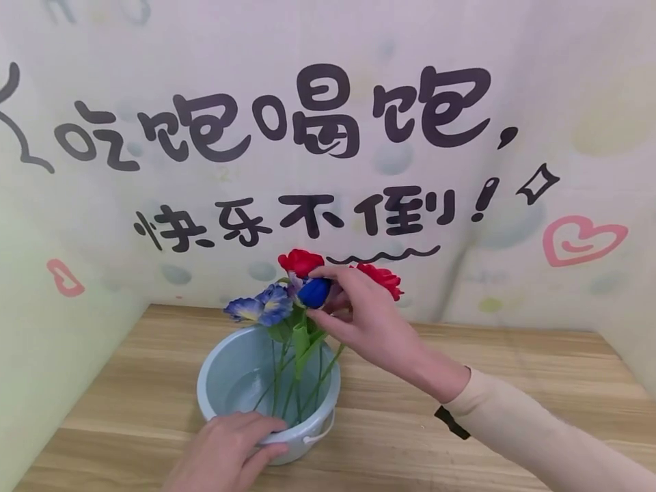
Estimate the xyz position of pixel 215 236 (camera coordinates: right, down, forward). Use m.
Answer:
(-0.206, -0.020, 0.586)

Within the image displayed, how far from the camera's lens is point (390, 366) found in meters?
0.32

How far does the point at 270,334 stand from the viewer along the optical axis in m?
0.50

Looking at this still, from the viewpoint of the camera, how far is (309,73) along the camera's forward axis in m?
0.42

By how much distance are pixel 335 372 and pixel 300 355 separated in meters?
0.07

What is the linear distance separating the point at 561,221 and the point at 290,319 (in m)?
0.49

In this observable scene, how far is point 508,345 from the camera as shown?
71.2 cm

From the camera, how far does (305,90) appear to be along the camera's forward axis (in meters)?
0.43

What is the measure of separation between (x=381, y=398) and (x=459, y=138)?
484mm

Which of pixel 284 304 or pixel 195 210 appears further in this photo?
pixel 195 210

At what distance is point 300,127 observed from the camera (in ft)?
1.51

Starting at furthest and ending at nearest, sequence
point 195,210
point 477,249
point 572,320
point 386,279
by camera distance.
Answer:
point 572,320 > point 477,249 > point 195,210 > point 386,279

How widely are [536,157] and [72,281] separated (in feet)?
2.50

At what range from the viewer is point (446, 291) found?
0.68 meters

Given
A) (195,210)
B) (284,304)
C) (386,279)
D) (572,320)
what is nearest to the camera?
(386,279)

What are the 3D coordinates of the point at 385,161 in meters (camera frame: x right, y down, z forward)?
(0.084, -0.137, 0.483)

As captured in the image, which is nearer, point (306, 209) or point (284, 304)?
point (284, 304)

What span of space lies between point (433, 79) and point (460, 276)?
0.41m

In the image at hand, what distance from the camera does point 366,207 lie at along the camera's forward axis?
0.54 m

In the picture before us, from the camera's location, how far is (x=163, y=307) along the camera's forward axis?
768 millimetres

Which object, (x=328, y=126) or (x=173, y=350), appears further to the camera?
(x=173, y=350)

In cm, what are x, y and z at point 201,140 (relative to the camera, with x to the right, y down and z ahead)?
(-18.4, -16.8, 46.2)

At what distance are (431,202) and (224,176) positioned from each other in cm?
32.7
